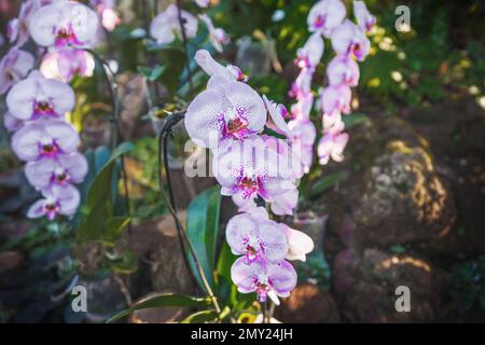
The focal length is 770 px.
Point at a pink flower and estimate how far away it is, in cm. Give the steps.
Pixel: (253, 169)
Opposite edges: (212, 164), (293, 175)
Size in the image = √((293 - 212)² + (175 - 164)²) = 82 px
Actual size ≈ 8.8 cm
Depth = focal length × actual size / size in the image = 770 × 8.8 / 82 = 82.6 cm
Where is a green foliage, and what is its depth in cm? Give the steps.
Pixel: (163, 303)
Opposite edges: (107, 320), (208, 299)
Size in the image = √((208 - 107)² + (320 - 299)²) = 103 px
Actual size ≈ 13.5 cm
Depth = focal length × actual size / size in the image = 770 × 13.5 / 103 = 100.9 cm
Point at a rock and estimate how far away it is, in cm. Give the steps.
Pixel: (389, 190)
Opposite edges: (386, 248), (393, 118)
Size in the image = √((393 - 386)² + (248 - 118)²) = 130 px
Actual size ≈ 23.2 cm
Depth = focal length × actual size / size in the image = 770 × 23.2 / 130 = 137.4 cm
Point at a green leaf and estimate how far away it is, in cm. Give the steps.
Pixel: (204, 231)
Opposite edges: (202, 288), (206, 190)
Size in the image = √((206 - 202)² + (288 - 190)²) = 98 px
Actual size ≈ 14.2 cm
Depth = focal length × actual size / size in the image = 770 × 14.2 / 98 = 111.6 cm
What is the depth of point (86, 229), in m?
1.16
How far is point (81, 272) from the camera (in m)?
1.22
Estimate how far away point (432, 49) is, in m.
1.68
